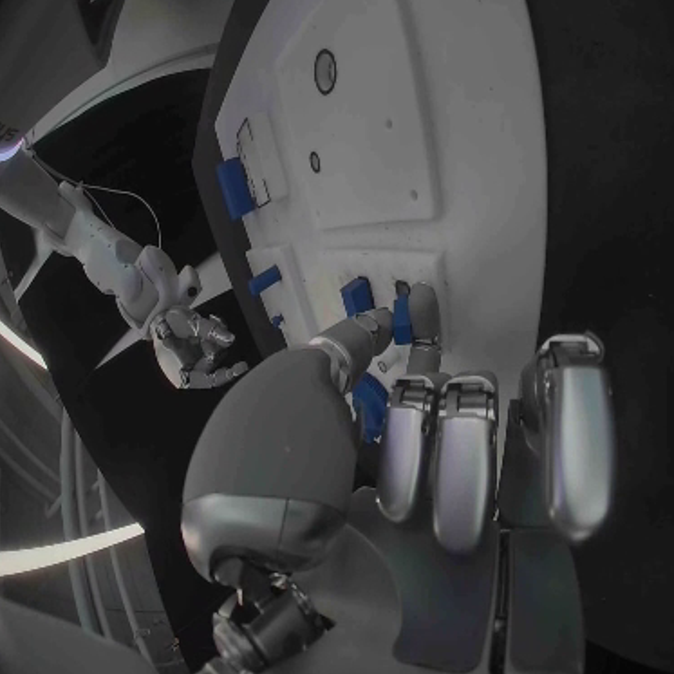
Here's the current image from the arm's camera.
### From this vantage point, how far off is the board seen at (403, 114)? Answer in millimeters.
92 mm

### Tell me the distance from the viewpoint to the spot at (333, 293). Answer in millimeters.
211 mm

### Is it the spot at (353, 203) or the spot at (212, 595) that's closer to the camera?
the spot at (353, 203)

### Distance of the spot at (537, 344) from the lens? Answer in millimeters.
93 mm

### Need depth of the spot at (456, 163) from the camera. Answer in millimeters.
92 mm

